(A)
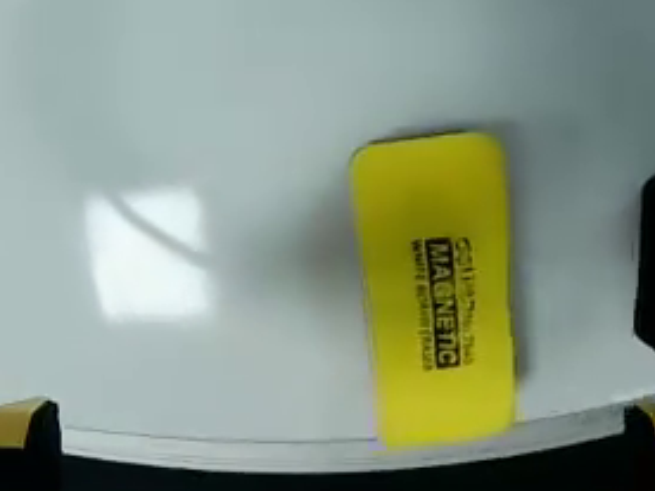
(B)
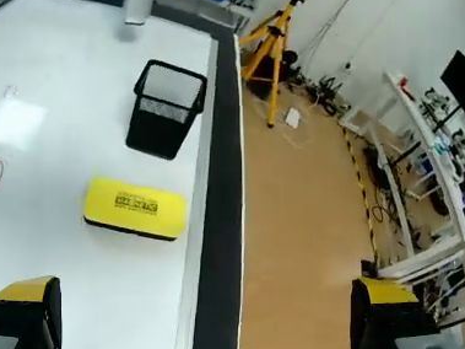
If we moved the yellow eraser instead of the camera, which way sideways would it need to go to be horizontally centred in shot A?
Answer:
left
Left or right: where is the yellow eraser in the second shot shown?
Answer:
left
